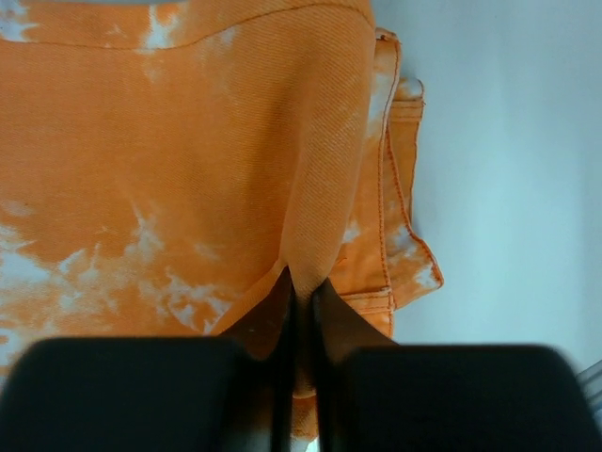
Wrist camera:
How far are the gripper fingertips from the cloth seen at (198, 146)?
A) 0.144 m
B) 0.094 m
B) 0.094 m
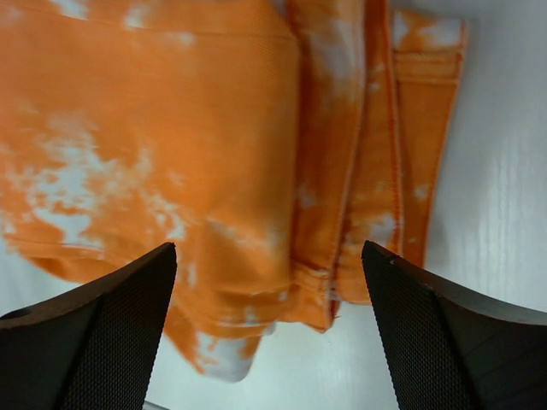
How far are the gripper fingertips from the cloth seen at (265, 136)?
A) 0.022 m
B) 0.058 m
C) 0.036 m
D) 0.014 m
B) 0.058 m
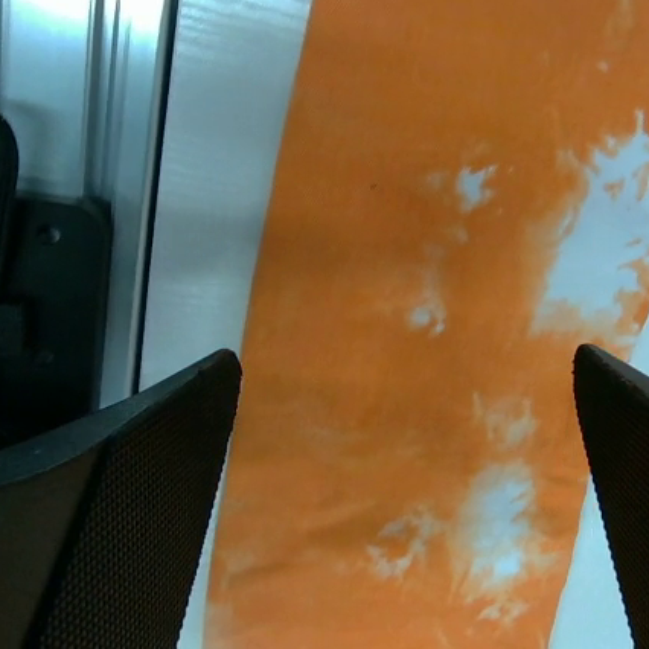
How far are the gripper fingertips from the cloth seen at (505, 73)?
A) 0.109 m
B) 0.219 m
A) 0.109 m
